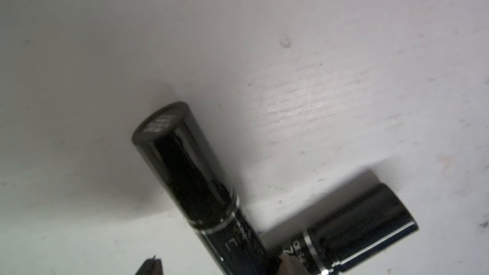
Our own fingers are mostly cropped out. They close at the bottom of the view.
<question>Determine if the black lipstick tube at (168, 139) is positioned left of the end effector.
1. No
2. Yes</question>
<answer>2</answer>
